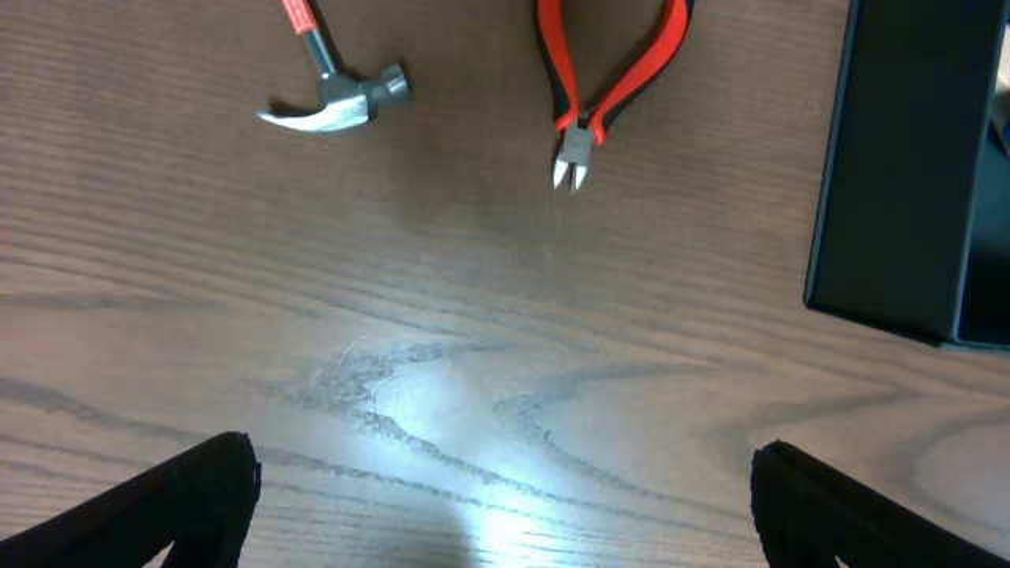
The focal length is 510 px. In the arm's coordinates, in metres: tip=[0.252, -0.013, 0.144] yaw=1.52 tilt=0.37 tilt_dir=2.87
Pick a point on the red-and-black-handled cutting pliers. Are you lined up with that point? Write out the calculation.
Red-and-black-handled cutting pliers: at (579, 134)
Going straight down, the gripper lands at: (479, 322)
Gap right in the image ≈ 0.045 m
Gap up in the image ≈ 0.088 m
Image right, in the arm's axes = (cos(yaw), sin(yaw)) = (cos(1.52), sin(1.52)) = (0.051, 0.999)
Image up, in the arm's axes = (-sin(yaw), cos(yaw)) = (-0.999, 0.051)
Move = gap right × image right + gap up × image up = 0.045 × (0.051, 0.999) + 0.088 × (-0.999, 0.051) = (-0.086, 0.049) m
Target = tip + move = (0.252, -0.013) + (-0.086, 0.049) = (0.166, 0.036) m
Distance to move = √((-0.086)² + 0.049²) = 0.099 m
Lined up (within 0.02 m)? 0.099 ≥ 0.02, so no
